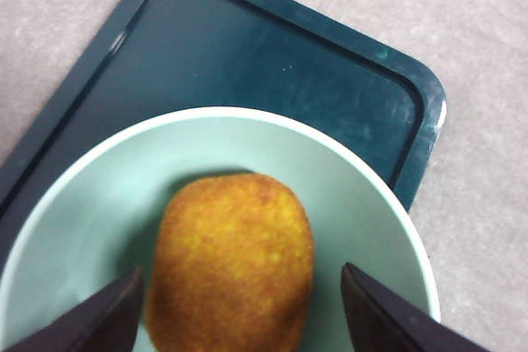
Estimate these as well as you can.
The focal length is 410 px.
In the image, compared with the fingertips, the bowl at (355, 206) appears higher.
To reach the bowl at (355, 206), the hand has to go right.
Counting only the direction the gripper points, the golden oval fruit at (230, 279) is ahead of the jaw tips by 0.6 cm.
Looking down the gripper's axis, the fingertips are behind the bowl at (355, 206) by 1.8 cm.
